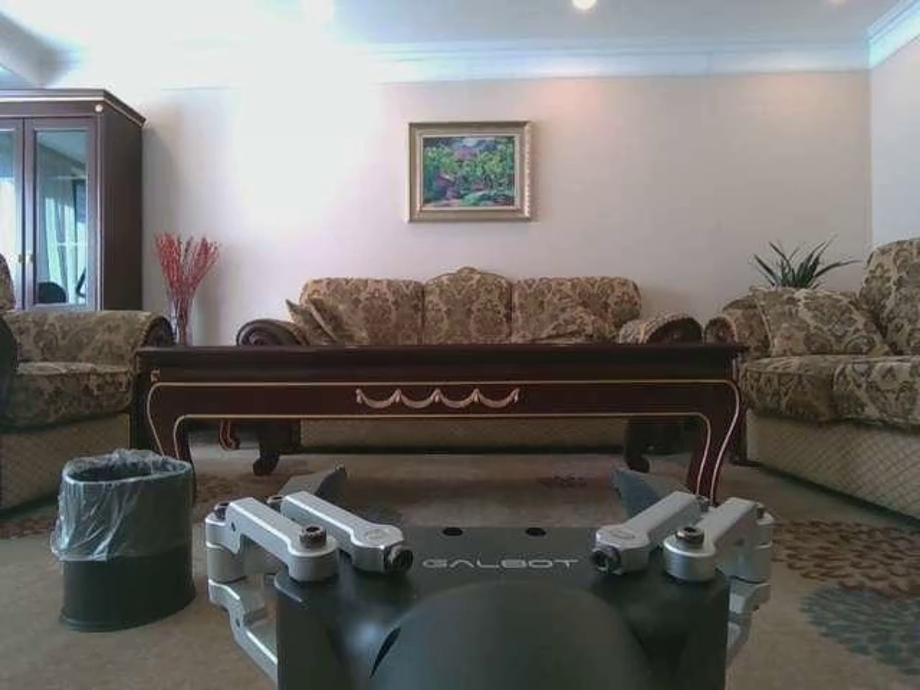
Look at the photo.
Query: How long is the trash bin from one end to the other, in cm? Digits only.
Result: 35.1
